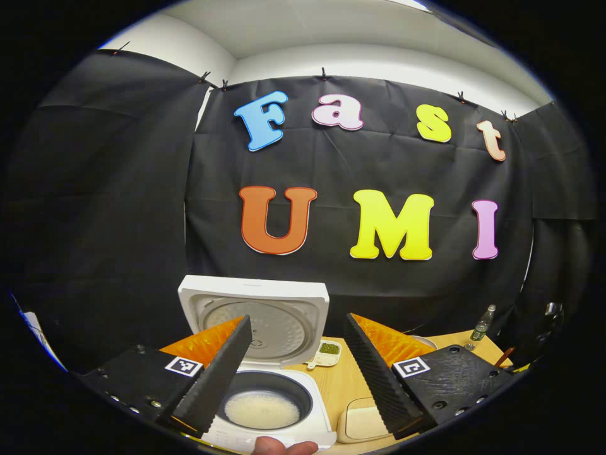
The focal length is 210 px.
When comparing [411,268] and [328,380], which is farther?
[411,268]

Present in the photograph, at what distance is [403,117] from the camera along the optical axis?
25.99 inches

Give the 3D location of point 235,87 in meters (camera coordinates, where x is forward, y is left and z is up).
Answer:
(0.762, 0.358, 0.827)

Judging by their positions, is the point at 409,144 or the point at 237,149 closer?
the point at 409,144

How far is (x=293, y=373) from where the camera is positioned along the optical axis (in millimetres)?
312

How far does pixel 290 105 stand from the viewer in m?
0.744

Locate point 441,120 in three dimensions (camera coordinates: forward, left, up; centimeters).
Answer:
(61.2, -61.0, 54.5)

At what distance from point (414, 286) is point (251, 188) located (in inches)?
30.32

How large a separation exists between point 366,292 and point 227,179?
0.745 meters

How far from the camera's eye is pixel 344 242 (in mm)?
723

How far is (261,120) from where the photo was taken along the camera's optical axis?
0.762 metres

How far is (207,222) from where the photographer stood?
2.494 feet

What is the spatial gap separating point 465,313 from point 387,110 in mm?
1046

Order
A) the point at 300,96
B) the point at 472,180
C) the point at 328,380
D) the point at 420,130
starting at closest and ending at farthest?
1. the point at 328,380
2. the point at 472,180
3. the point at 420,130
4. the point at 300,96

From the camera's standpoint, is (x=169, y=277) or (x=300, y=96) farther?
(x=300, y=96)

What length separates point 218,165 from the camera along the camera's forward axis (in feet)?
2.514

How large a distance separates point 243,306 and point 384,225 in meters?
0.599

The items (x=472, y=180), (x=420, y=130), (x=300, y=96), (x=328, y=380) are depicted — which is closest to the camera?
(x=328, y=380)

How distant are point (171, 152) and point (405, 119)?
3.229 ft

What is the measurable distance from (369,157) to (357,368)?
82.4cm

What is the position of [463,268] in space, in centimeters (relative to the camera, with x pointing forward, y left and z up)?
(58.8, -62.9, -18.2)

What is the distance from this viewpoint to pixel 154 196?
1.971ft

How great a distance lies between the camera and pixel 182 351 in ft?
0.245
